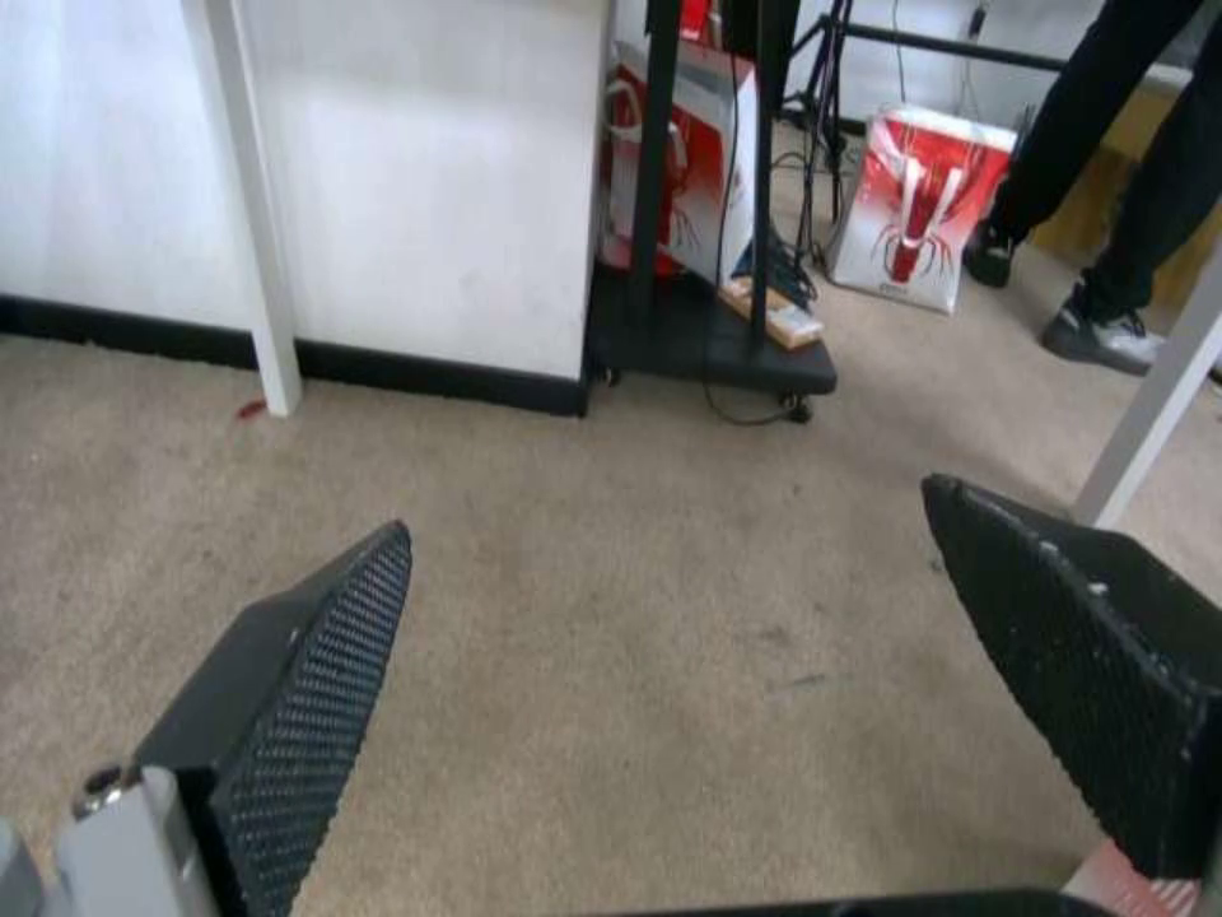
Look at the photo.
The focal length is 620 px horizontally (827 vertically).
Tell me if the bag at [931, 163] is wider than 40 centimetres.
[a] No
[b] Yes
a
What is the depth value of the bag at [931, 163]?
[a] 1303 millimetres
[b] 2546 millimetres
a
